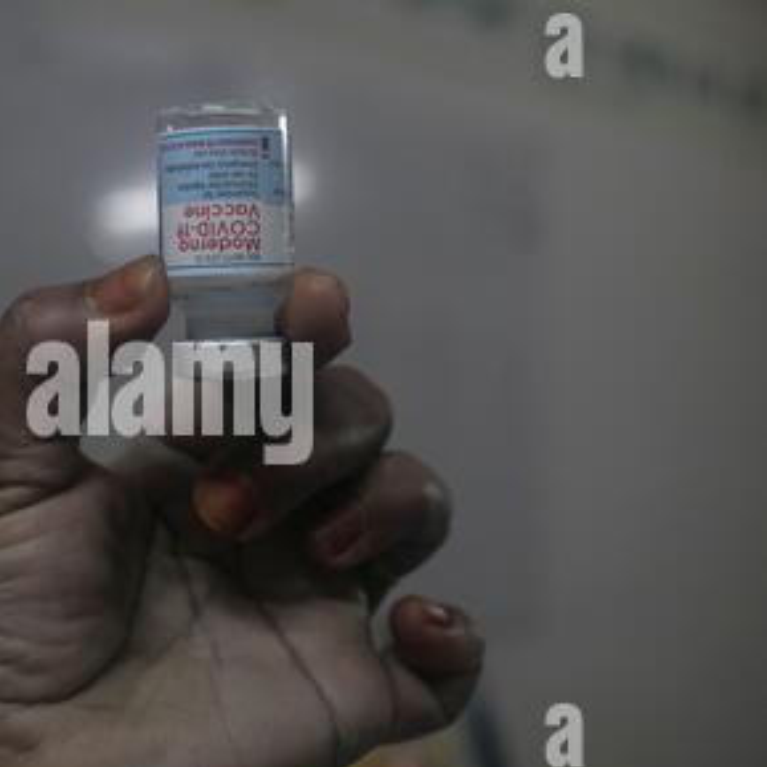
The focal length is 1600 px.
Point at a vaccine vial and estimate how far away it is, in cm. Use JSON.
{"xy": [226, 216], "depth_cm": 27.8}
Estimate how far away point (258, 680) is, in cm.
31.9
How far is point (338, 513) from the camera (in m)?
0.32
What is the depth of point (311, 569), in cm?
33.2
